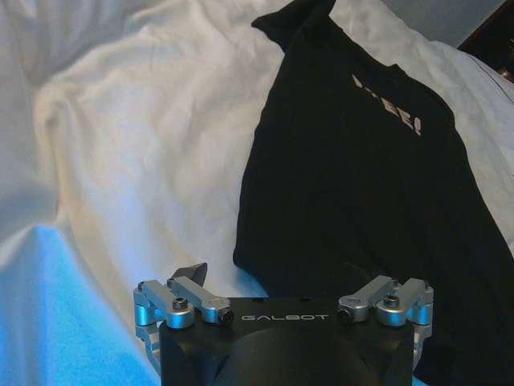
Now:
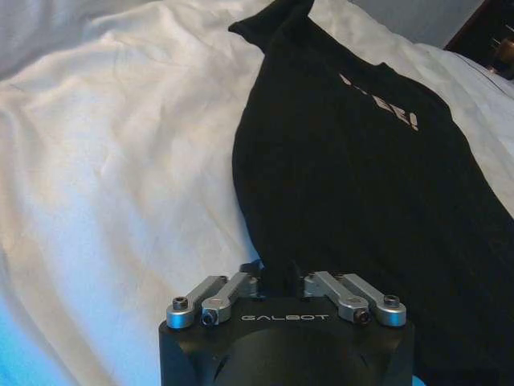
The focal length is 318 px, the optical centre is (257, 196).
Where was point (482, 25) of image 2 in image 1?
[503, 24]
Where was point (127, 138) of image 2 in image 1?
[163, 132]
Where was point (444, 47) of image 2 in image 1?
[459, 47]
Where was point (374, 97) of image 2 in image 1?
[383, 100]
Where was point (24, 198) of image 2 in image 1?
[82, 179]
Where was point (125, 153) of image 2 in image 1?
[162, 146]
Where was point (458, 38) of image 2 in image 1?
[479, 33]
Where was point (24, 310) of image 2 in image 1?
[89, 270]
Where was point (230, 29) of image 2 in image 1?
[253, 24]
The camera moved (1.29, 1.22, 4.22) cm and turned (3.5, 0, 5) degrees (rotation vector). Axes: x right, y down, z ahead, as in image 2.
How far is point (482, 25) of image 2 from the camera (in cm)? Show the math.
Same point in image 1: (503, 24)
Lens distortion: small
Without the rotation = (503, 24) rotated by (-3.5, 0, -5) degrees = (481, 28)
Disparity in y = 28 - 25 = 3 px, too small to triangulate
Estimated depth ≈ 295.8 cm
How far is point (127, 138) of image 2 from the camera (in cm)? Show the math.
Same point in image 1: (163, 132)
Lens distortion: small
Without the rotation = (163, 132) rotated by (-3.5, 0, -5) degrees = (160, 160)
Disparity in x = 160 - 127 = 33 px
Pixels from centre = 160 - 257 = -97 px
Depth = (focal length × move right - pixels from centre × move ahead) / disparity = (318 × 1.29 - (-97) × 4.22) / 33 = (410.22 - (-409.34)) / 33 = 819.56 / 33 = 24.8 cm
